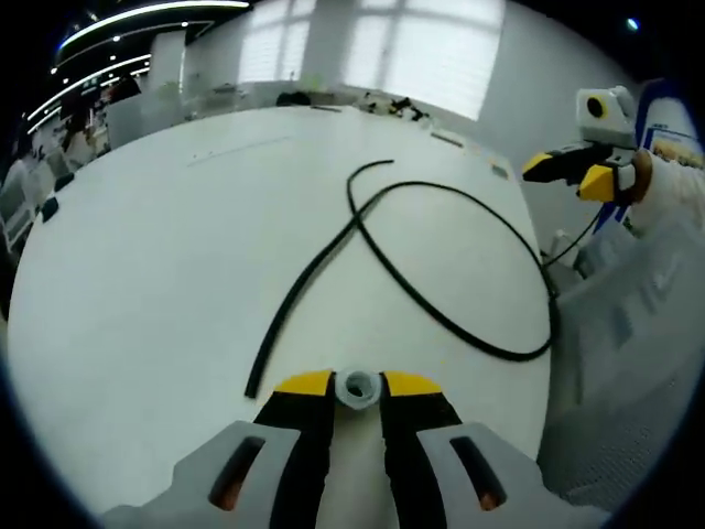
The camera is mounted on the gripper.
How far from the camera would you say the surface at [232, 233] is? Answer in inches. It's 7.9 in away.
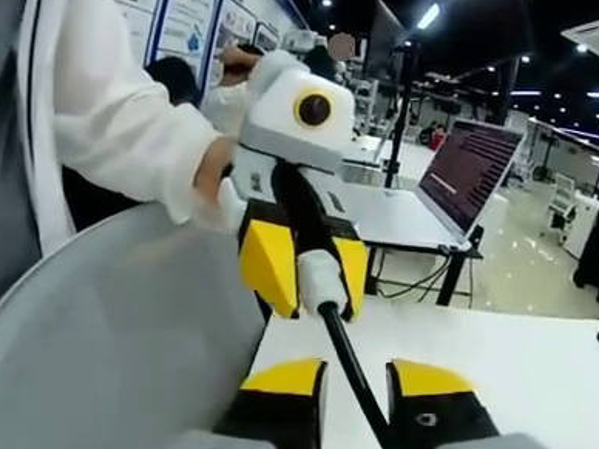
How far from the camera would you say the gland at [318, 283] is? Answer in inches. It's 5.6 in away.
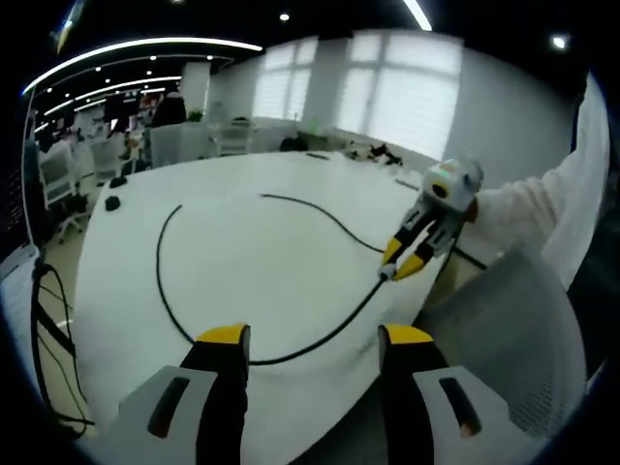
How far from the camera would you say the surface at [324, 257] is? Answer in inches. It's 17.5 in away.
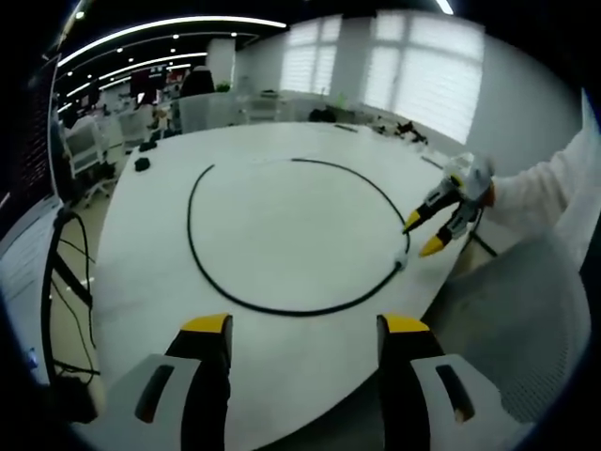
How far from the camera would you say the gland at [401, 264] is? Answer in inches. It's 12.5 in away.
